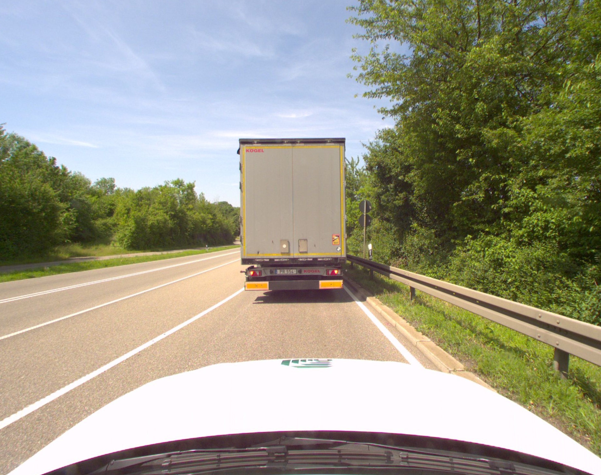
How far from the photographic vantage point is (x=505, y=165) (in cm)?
821

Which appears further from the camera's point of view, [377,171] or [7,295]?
[377,171]

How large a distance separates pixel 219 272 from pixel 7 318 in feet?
29.5

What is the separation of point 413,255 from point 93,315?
1161cm

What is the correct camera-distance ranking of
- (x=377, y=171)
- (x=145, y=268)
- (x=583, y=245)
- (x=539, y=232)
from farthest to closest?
(x=145, y=268) → (x=377, y=171) → (x=539, y=232) → (x=583, y=245)

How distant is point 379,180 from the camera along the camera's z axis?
52.2ft

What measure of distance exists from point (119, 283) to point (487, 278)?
12236mm

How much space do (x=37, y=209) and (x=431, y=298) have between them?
30.8m

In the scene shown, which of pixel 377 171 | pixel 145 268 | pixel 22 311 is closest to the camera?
pixel 22 311

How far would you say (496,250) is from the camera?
294 inches

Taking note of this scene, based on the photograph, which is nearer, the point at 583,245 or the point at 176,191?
the point at 583,245

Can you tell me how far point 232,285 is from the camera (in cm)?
1093

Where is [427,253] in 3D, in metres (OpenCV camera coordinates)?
(5.34, 0.65, 13.14)

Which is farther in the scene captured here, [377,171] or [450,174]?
[377,171]

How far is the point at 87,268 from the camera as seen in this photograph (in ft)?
61.1

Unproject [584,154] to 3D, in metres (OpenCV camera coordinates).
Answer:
(4.74, -1.36, 5.22)

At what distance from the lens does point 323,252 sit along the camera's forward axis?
7591 millimetres

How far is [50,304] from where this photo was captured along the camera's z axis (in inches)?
319

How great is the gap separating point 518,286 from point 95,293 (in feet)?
37.5

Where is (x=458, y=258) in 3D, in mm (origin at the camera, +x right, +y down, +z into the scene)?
(4866, 649, 9645)

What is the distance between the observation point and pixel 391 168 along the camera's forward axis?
13.7 metres

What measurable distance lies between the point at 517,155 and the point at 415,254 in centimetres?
846

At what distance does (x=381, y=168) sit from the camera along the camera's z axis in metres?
15.1
